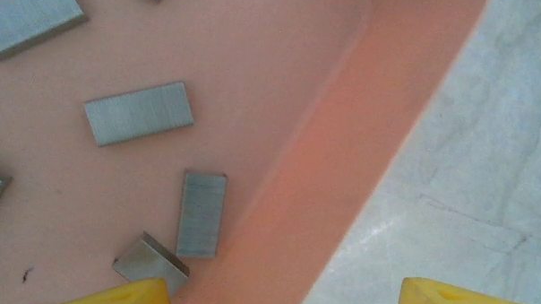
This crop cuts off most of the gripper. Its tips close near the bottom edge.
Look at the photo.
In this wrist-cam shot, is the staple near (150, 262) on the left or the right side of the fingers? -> left
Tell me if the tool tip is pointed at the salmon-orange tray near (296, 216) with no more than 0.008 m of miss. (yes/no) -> no
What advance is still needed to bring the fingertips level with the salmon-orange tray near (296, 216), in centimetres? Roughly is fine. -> ~1 cm
